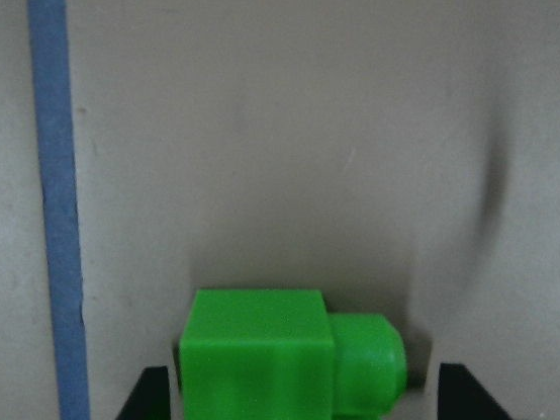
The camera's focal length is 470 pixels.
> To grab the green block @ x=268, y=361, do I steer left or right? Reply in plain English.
Easy: left.
